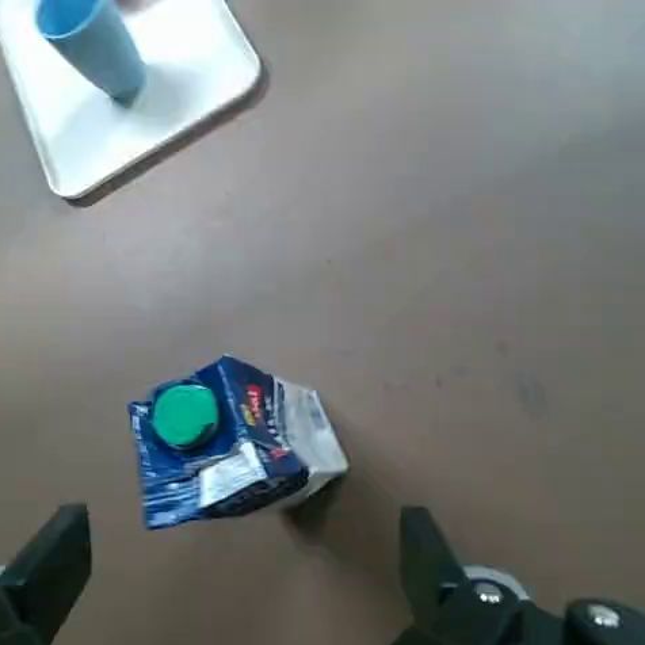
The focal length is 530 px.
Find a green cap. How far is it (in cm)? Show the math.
Position in the image: (180, 415)
Opposite edges: (184, 384), (184, 450)
Size in the image = 450 − 384 = 66 px
Actual size ≈ 3.4 cm
Distance = focal length × actual size ÷ size in the image = 530 × 3.4 ÷ 66 = 27.3 cm
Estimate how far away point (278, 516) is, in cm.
42.8
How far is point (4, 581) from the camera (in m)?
0.107
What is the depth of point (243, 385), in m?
0.289
